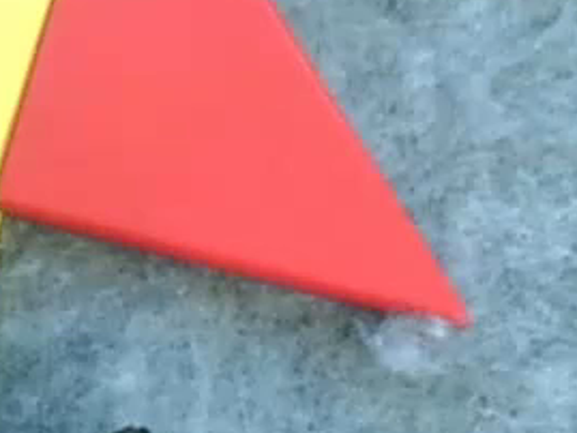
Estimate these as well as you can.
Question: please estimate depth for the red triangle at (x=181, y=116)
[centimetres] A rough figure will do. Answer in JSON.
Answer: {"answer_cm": 14}

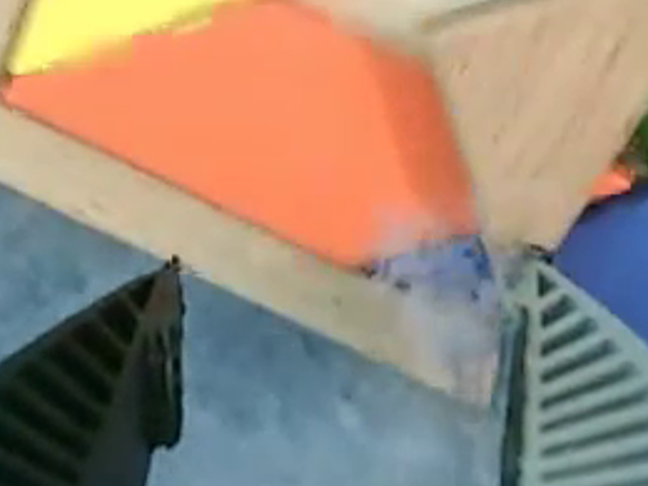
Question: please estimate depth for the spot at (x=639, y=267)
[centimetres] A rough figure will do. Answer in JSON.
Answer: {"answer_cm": 13}

